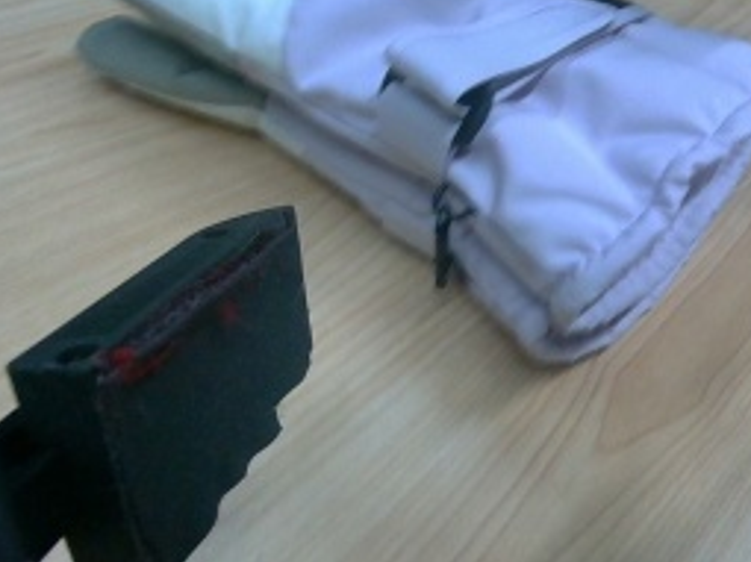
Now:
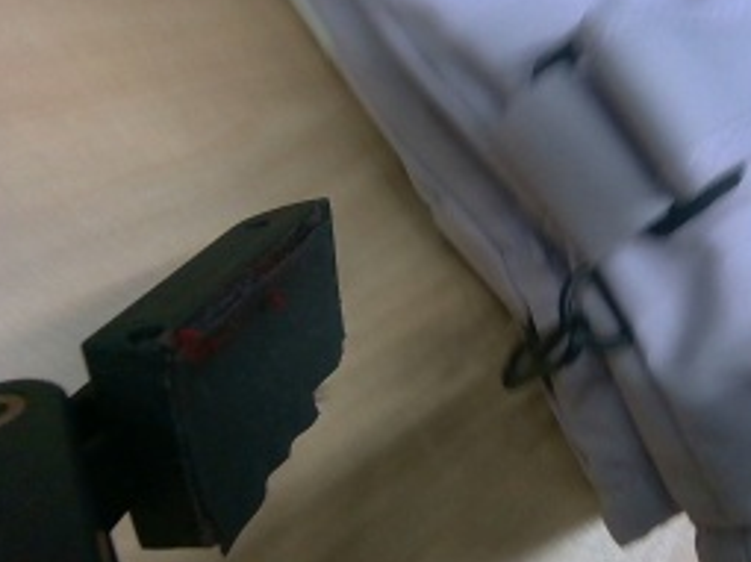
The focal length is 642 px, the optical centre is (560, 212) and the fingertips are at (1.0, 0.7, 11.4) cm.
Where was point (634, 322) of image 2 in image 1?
[472, 200]
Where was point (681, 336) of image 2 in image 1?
[493, 191]
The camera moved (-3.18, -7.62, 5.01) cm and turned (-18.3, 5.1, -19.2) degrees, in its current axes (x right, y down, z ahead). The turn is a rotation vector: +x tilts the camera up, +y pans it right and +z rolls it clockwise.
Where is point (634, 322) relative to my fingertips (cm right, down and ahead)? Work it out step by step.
Match in image 1: (472, 200)
Lens distortion: small
With the camera's turn undone = (472, 200) rotated by (18.3, -5.1, 19.2) degrees = (451, -54)
Disparity in y = -54 - 322 = -376 px
Pixels from centre = -54 - 212 = -266 px
Depth = (focal length * move down - pixels from centre * move ahead) / disparity = (642 * (-7.62) - (-266) * 5.01) / (-376) = (-4892.04 - (-1332.66)) / (-376) = -3559.38 / (-376) = 9.5 cm
Right of the camera = (x - centre x) * depth / focal length = (634 - 560) * 9.5 / 642 = 1.1 cm
Down from the camera = (y - centre y) * depth / focal length = (322 - 212) * 9.5 / 642 = 1.6 cm
From the fingertips = (right, down, depth) - fingertips = (1.1, 1.6, 9.5) - (1.0, 0.7, 11.4) = (0.1, 0.9, -1.9) cm
Would closing now pinch that exact spot? yes
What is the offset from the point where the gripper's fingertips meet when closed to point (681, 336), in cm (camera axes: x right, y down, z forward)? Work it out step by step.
Match in image 1: (493, 191)
Lens distortion: small
With the camera's turn undone = (493, 191) rotated by (18.3, -5.1, 19.2) degrees = (476, -55)
Disparity in y = -55 - 336 = -391 px
Pixels from centre = -55 - 212 = -267 px
Depth = (focal length * move down - pixels from centre * move ahead) / disparity = (642 * (-7.62) - (-267) * 5.01) / (-391) = (-4892.04 - (-1337.67)) / (-391) = -3554.37 / (-391) = 9.1 cm
Right of the camera = (x - centre x) * depth / focal length = (681 - 560) * 9.1 / 642 = 1.7 cm
Down from the camera = (y - centre y) * depth / focal length = (336 - 212) * 9.1 / 642 = 1.8 cm
From the fingertips = (right, down, depth) - fingertips = (1.7, 1.8, 9.1) - (1.0, 0.7, 11.4) = (0.7, 1.1, -2.3) cm
Would closing now pinch that exact spot? yes
